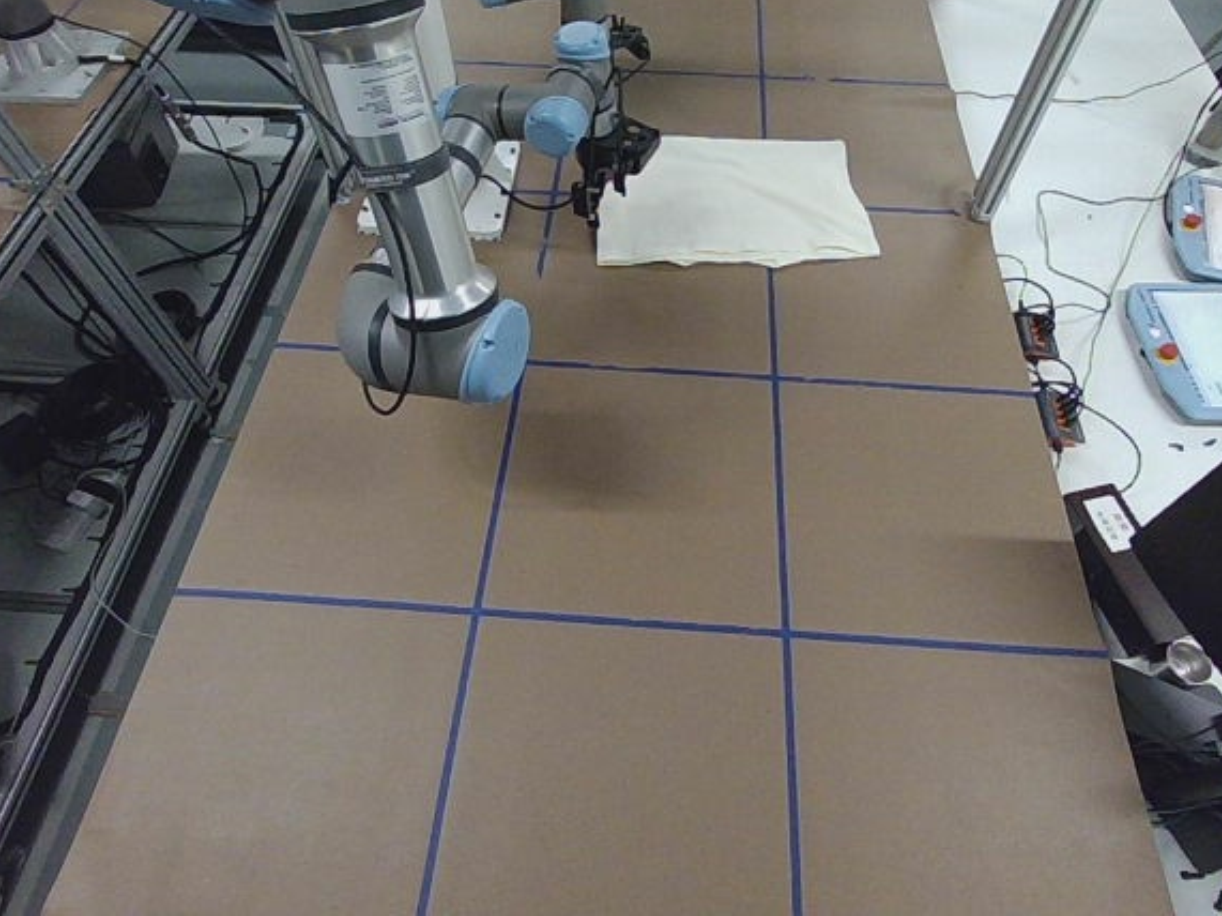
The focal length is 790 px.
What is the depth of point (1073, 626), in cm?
101.0
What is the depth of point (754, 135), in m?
1.57
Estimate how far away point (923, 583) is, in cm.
104.7
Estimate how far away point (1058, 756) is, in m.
0.92
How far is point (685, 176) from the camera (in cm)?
149.2
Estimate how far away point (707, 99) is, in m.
1.65
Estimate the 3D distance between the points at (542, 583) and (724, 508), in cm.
27.1
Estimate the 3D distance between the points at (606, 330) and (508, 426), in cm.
23.4
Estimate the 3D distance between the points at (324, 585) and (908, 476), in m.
0.82
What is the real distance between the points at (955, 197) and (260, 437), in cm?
126.2
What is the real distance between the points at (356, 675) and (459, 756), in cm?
16.6
